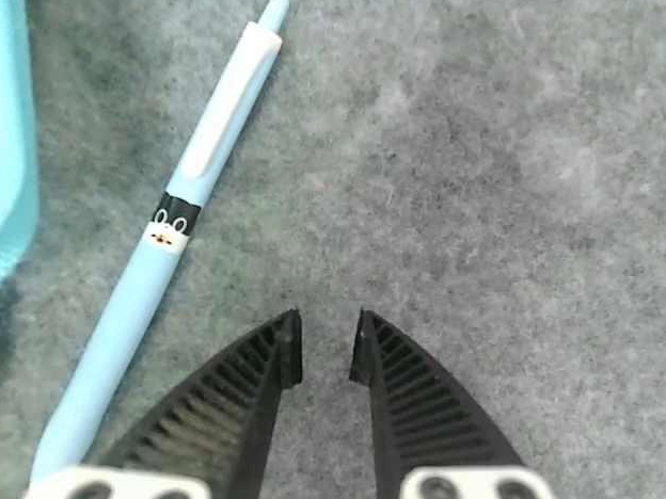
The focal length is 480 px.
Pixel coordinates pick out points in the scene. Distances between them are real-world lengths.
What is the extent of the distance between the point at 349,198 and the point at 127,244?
6.2cm

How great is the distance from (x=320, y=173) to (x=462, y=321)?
60mm

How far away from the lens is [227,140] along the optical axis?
0.130 meters

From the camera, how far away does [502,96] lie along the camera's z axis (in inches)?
5.84

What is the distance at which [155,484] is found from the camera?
0.070 meters

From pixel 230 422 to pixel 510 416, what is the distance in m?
0.090

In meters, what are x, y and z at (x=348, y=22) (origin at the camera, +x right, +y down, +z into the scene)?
(0.005, -0.067, 0.144)

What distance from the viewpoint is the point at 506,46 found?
5.89 inches

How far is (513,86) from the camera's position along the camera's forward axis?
0.149 m

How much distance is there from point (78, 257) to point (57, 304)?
0.043ft

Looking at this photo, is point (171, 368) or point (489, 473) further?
point (171, 368)

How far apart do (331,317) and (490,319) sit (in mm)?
48

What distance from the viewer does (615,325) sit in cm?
14.8

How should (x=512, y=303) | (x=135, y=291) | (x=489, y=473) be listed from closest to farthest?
(x=489, y=473)
(x=135, y=291)
(x=512, y=303)

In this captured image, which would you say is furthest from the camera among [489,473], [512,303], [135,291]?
[512,303]

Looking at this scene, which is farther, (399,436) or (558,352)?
(558,352)

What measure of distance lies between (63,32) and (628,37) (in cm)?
17.1

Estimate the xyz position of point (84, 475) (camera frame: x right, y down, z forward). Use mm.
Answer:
(-37, 34, 72)

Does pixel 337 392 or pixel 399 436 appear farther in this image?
pixel 337 392

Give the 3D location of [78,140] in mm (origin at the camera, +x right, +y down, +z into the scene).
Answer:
(-68, -29, 131)

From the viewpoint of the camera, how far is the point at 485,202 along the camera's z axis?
145 millimetres

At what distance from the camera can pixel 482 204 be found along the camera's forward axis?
145mm

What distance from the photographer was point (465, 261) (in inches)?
5.62
